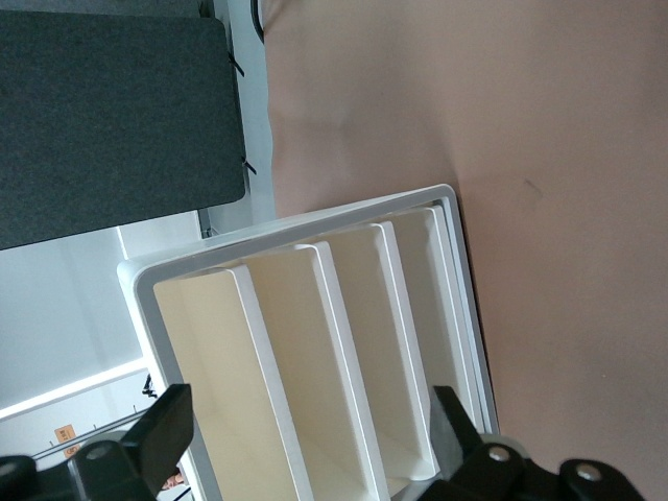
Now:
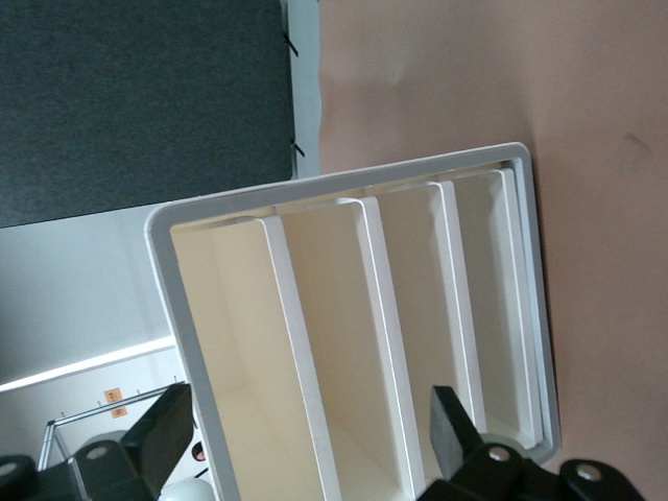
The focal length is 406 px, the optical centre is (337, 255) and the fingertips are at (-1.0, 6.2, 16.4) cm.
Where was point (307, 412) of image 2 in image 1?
[280, 431]
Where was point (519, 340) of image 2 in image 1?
[458, 349]
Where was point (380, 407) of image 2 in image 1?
[343, 420]
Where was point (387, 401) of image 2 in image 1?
[349, 414]
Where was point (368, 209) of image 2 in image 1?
[322, 252]
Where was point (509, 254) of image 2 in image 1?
[444, 276]
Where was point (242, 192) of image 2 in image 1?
[213, 249]
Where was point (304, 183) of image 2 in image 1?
[265, 236]
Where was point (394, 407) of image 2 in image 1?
[355, 419]
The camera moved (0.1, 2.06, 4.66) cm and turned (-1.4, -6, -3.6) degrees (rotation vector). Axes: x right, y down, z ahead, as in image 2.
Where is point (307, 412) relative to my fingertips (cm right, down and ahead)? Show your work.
Same point in image 1: (280, 431)
Lens distortion: small
Without the rotation = (280, 431) rotated by (1.4, 6, 3.6) degrees = (313, 415)
Disparity in x = 313 - 307 = 6 px, too small to triangulate
Estimated depth: about 26.8 cm
Right of the camera = (x - centre x) * depth / focal length = (307 - 337) * 26.8 / 406 = -2.0 cm
Down from the camera = (y - centre y) * depth / focal length = (412 - 255) * 26.8 / 406 = 10.4 cm
Offset = (right, down, depth) - fingertips = (-2.0, 10.4, 26.8) - (-1.0, 6.2, 16.4) = (-1.0, 4.2, 10.4) cm
Between the fingers? no
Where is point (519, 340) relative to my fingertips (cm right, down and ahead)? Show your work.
Same point in image 1: (458, 349)
Lens distortion: small
Without the rotation = (458, 349) rotated by (1.4, 6, 3.6) degrees = (499, 351)
Disparity in x = 499 - 519 = -20 px
Pixels from centre = 499 - 337 = 162 px
Depth = (focal length * move right - pixels from centre * move ahead) / disparity = (406 * 0.1 - 162 * 4.66) / (-20) = (40.6 - 754.92) / (-20) = -714.32 / (-20) = 35.7 cm
Right of the camera: about 16.1 cm
Down from the camera: about 7.6 cm
Offset = (right, down, depth) - fingertips = (16.1, 7.6, 35.7) - (-1.0, 6.2, 16.4) = (17.1, 1.4, 19.3) cm
Between the fingers? no
